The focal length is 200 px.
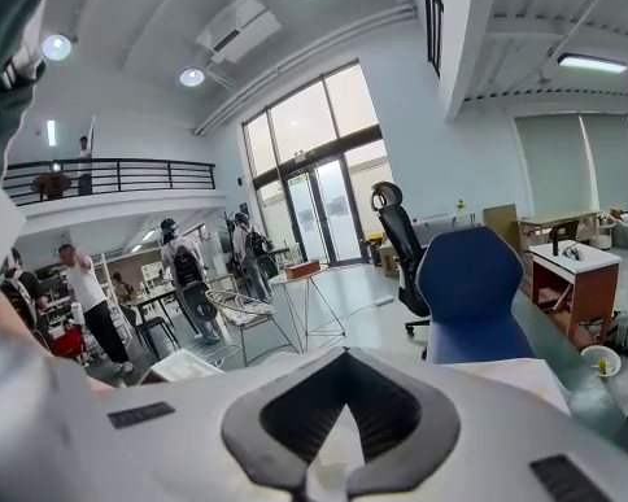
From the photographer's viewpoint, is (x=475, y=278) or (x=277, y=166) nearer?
(x=475, y=278)

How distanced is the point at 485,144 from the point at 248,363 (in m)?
4.230

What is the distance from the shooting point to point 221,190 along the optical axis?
4882 millimetres

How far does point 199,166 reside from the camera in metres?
4.624

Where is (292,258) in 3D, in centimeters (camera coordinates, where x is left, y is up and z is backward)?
(48.5, -17.7, -444.2)

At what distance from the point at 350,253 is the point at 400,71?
3.651 metres

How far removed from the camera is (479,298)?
60.5 cm

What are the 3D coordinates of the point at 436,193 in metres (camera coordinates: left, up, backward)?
(-1.965, 0.945, -2.705)

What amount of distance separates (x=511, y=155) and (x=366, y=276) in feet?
10.346

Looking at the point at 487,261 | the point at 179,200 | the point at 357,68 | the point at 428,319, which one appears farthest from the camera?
the point at 179,200

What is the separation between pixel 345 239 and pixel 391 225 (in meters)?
2.950

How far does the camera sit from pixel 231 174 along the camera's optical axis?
15.294ft

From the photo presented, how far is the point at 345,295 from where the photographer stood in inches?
98.75

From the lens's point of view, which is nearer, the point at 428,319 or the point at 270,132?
the point at 428,319

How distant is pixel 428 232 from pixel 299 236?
2834 mm

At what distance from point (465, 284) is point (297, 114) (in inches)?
182.61

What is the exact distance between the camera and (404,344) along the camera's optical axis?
1.220m

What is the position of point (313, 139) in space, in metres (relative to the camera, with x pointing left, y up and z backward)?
(0.075, 2.355, -3.832)

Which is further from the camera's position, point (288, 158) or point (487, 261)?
point (288, 158)

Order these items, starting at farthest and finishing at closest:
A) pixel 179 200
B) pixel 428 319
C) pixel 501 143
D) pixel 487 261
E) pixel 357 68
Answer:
pixel 179 200
pixel 357 68
pixel 501 143
pixel 428 319
pixel 487 261

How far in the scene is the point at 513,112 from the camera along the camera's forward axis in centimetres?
172.5

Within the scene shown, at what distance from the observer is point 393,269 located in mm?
2652

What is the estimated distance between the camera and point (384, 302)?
1.954 metres
